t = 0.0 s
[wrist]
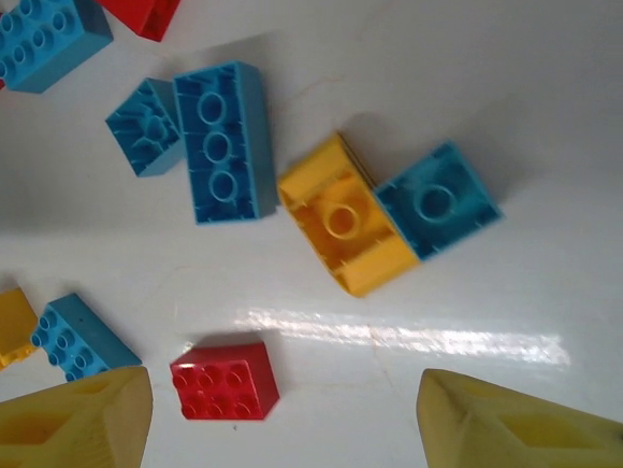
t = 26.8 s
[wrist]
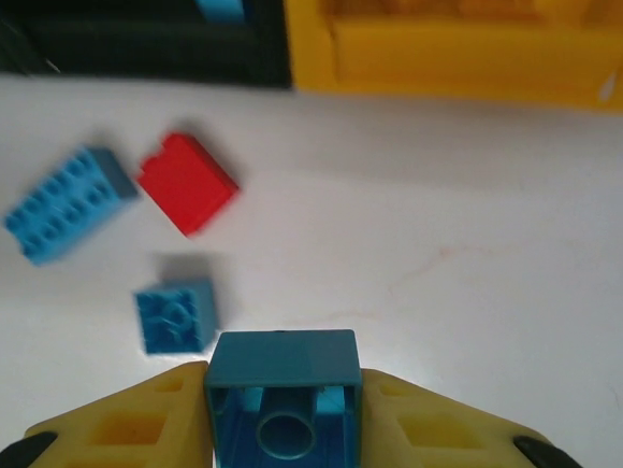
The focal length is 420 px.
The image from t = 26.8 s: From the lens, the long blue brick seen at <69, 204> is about 8 inches away.
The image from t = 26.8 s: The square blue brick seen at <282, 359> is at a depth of 3 inches.
